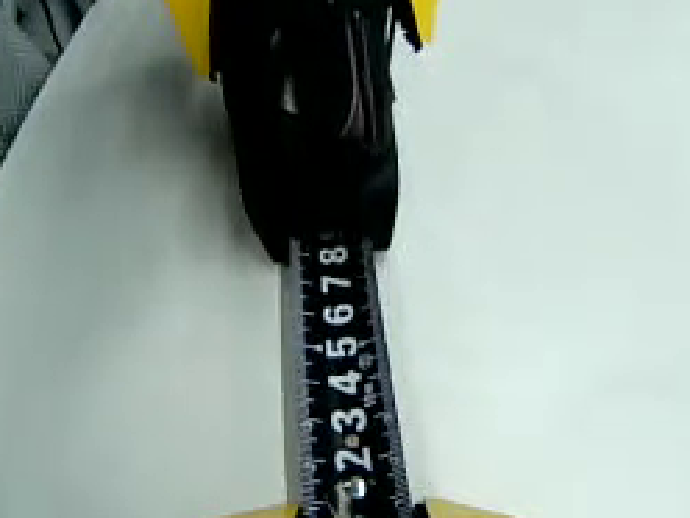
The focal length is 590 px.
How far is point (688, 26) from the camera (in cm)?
26.1
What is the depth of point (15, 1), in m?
1.007
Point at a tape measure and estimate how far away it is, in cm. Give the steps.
Location: (340, 380)
Endpoints: (293, 405), (393, 394)
Size in the image = √((393 - 293)² + (405 - 394)²) = 101 px
Actual size ≈ 2.4 cm
Distance from the camera = focal length × actual size / size in the image = 590 × 2.4 / 101 = 14.0 cm
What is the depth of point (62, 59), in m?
0.284
